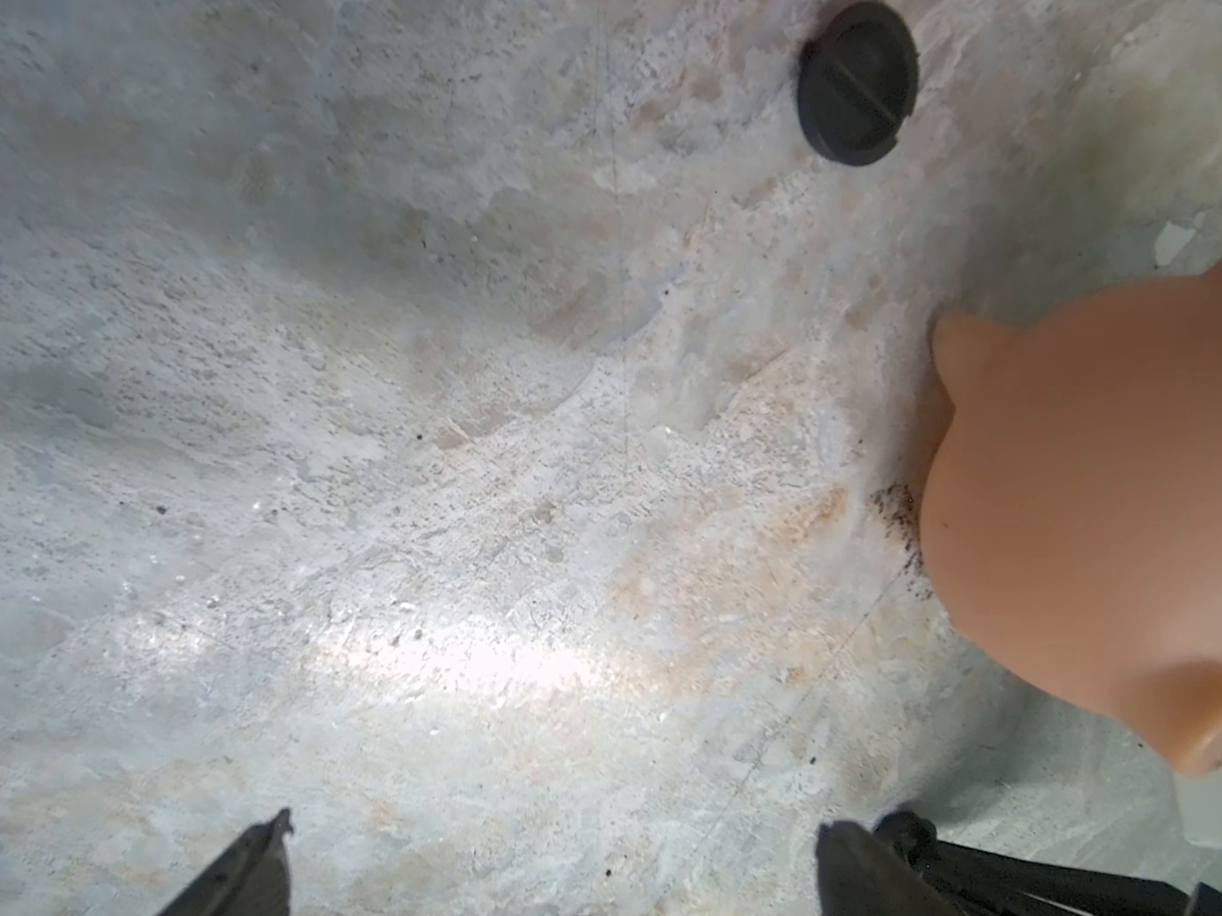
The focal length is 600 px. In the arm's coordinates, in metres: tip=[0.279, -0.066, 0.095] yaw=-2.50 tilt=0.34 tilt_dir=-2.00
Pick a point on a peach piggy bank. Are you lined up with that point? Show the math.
Peach piggy bank: at (1171, 506)
Spot straight below the gripper: (461, 599)
Gap right in the image ≈ 0.152 m
Gap up in the image ≈ 0.034 m
Image right, in the arm's axes = (cos(yaw), sin(yaw)) = (cos(-2.50), sin(-2.50)) = (-0.801, -0.598)
Image up, in the arm's axes = (-sin(yaw), cos(yaw)) = (0.598, -0.801)
Move = gap right × image right + gap up × image up = 0.152 × (-0.801, -0.598) + 0.034 × (0.598, -0.801) = (-0.101, -0.118) m
Goal = tip + move = (0.279, -0.066) + (-0.101, -0.118) = (0.178, -0.184) m
Distance to move = √((-0.101)² + (-0.118)²) = 0.155 m
Lined up (within 0.02 m)? 0.155 ≥ 0.02, so no
